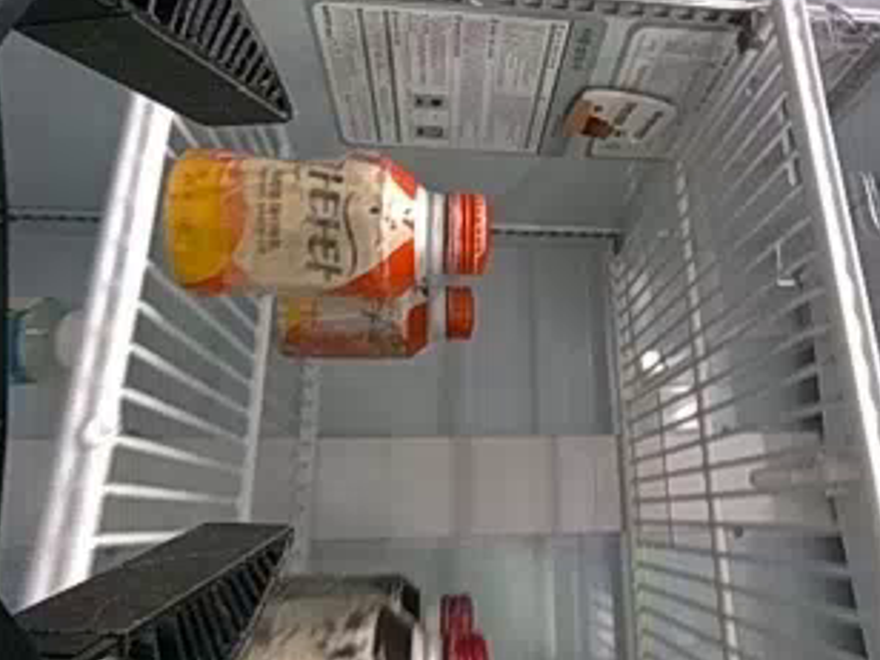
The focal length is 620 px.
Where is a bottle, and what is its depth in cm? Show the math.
Position in the image: (321, 227)
Edges: (166, 222), (486, 228)
Apparent span = sqrt((486 - 166)^2 + (228 - 222)^2) = 320 px
Physical span: about 12.6 cm
Distance from the camera = focal length * physical span / apparent span = 620 * 12.6 / 320 = 24.4 cm
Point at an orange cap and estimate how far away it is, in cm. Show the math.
Position in the image: (470, 212)
Edges: (468, 195), (468, 272)
Apparent span = 272 - 195 = 77 px
Physical span: about 3.3 cm
Distance from the camera = focal length * physical span / apparent span = 620 * 3.3 / 77 = 26.6 cm
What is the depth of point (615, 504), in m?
0.541
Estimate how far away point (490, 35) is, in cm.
35.1
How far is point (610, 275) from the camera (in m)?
0.612
